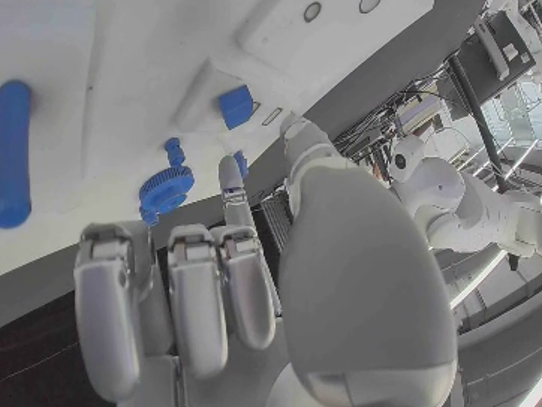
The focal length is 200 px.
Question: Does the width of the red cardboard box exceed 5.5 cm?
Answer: I can't see the red cardboard box here.

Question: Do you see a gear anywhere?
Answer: Yes

